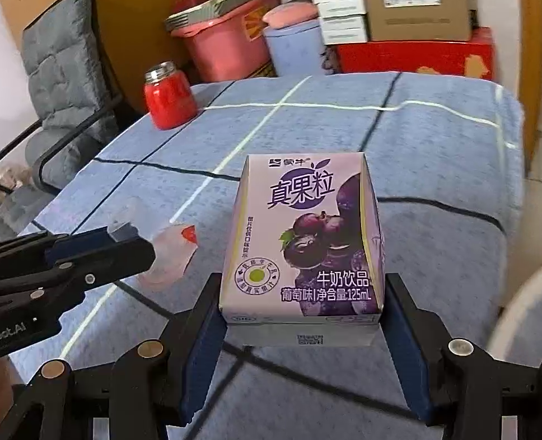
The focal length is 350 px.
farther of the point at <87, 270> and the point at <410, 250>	the point at <410, 250>
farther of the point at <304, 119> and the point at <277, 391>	the point at <304, 119>
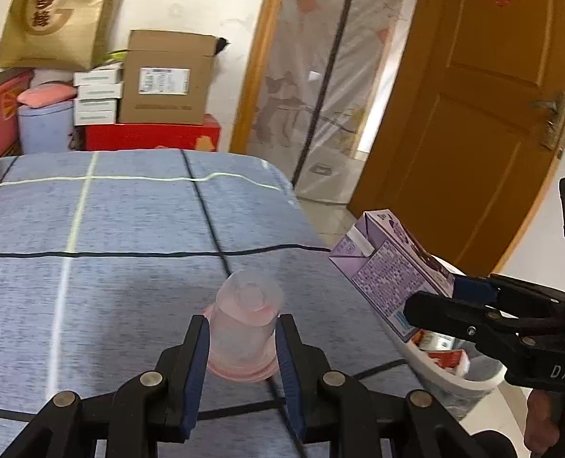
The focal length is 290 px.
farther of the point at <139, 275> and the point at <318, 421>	the point at <139, 275>
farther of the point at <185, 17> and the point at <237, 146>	the point at <237, 146>
